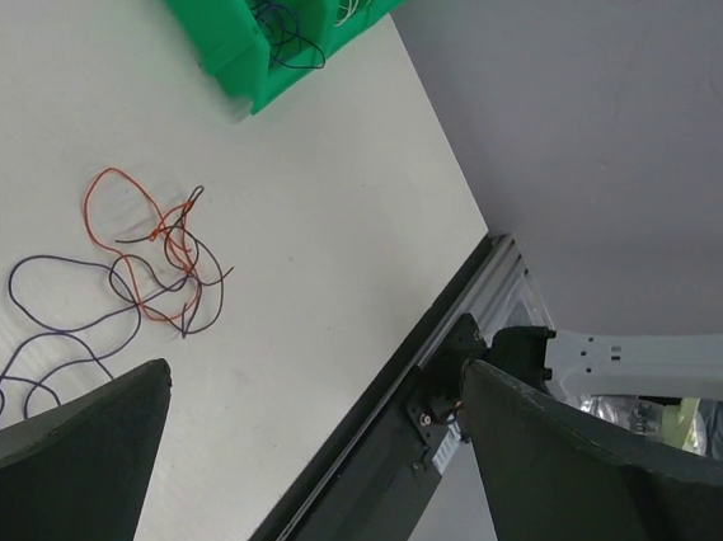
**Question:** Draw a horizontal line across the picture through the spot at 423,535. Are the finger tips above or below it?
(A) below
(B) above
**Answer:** B

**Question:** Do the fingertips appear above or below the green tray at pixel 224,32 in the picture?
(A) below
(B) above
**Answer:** A

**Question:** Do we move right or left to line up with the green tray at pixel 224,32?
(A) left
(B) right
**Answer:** A

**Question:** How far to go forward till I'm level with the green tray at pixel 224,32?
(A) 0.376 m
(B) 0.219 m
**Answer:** A

